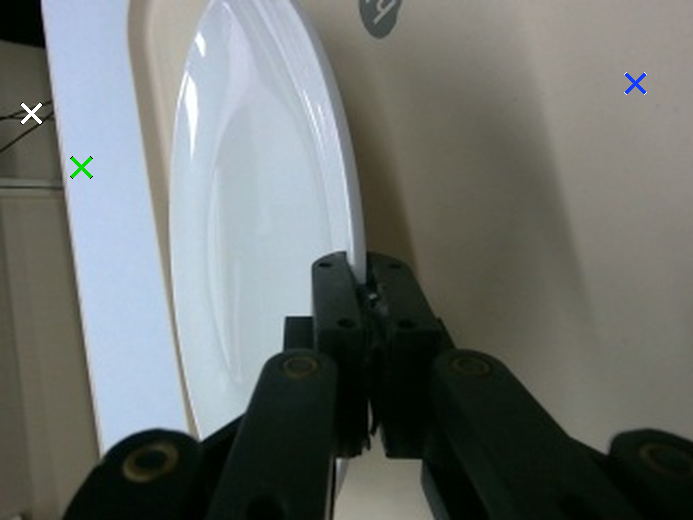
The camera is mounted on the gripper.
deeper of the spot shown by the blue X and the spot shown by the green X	The spot shown by the green X
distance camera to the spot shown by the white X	1441 mm
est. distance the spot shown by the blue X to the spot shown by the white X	1764 mm
